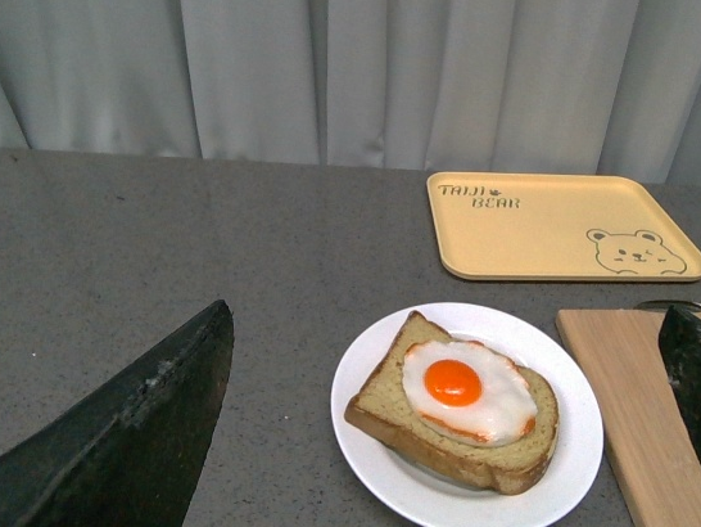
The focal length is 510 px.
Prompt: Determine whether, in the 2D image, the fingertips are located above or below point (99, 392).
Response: above

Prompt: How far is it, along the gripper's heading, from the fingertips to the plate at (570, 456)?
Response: about 14.8 centimeters

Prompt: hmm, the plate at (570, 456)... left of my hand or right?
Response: right

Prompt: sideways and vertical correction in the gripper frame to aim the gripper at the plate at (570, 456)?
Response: right by 11.2 centimeters, down by 24.4 centimeters

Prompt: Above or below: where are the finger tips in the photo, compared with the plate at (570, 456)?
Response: above

